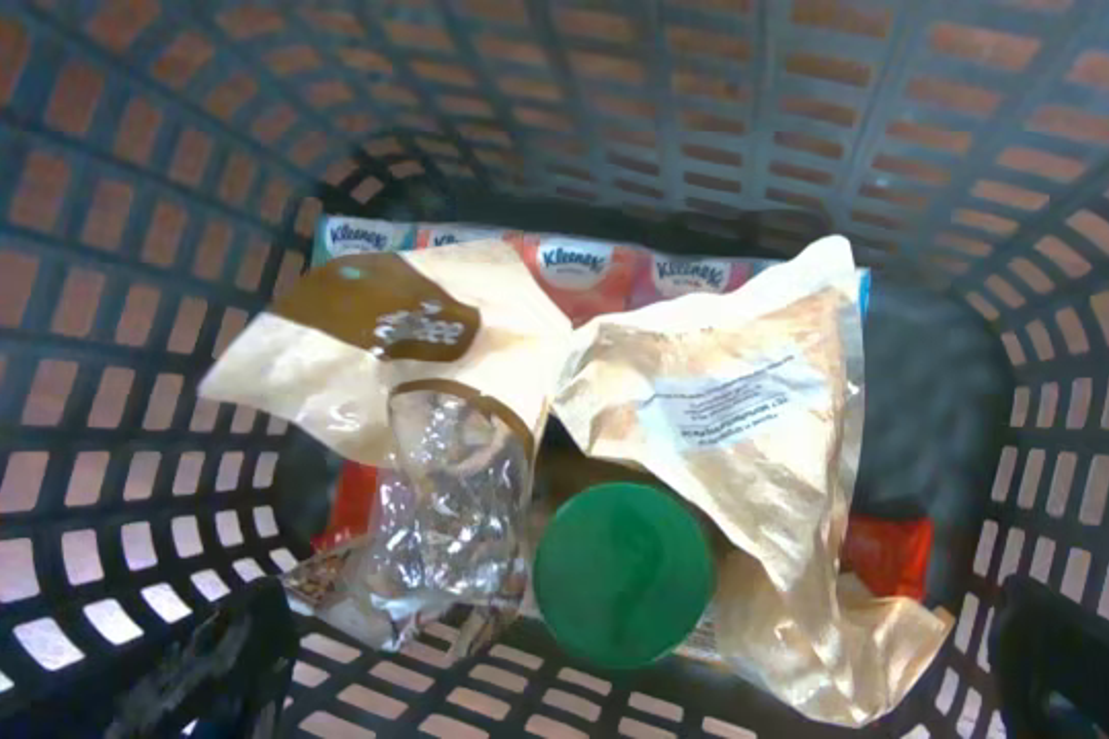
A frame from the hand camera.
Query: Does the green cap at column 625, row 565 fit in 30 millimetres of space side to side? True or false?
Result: false
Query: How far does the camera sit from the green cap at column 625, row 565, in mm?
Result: Depth: 239 millimetres.
